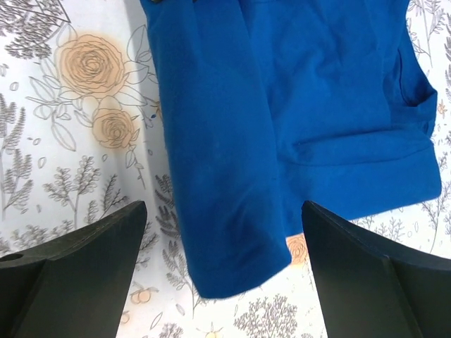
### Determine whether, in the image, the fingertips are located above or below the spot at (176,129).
below

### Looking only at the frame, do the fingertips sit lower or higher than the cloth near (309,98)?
lower

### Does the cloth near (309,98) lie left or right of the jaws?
right

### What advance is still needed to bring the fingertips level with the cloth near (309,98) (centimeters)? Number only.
10.2

